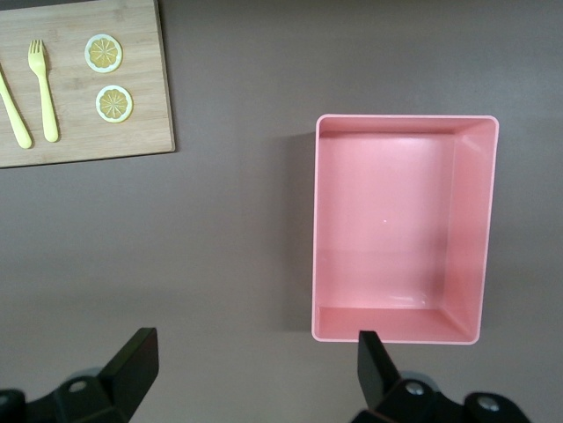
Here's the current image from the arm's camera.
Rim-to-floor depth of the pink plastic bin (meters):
0.096
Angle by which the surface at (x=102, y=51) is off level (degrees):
1
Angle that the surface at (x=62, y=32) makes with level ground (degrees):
1
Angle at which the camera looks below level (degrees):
82
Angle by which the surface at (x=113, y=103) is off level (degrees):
1
